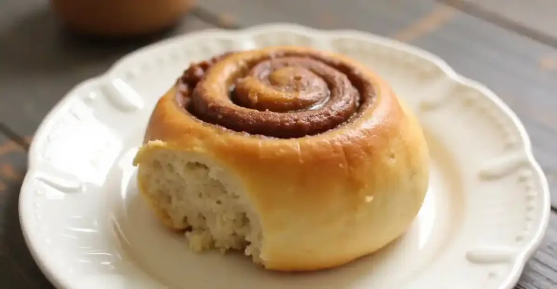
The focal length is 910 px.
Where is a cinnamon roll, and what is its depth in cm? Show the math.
Pixel: (285, 158)
Edges: (142, 144), (427, 171)
Span in pixels = √((427 − 142)² + (171 − 144)²) = 286 px
Actual span ≈ 9.8 cm
Distance = focal length × actual span / span in pixels = 910 × 9.8 / 286 = 31.2 cm
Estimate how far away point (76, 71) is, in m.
0.42
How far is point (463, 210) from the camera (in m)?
0.33
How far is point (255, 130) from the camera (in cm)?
30.8
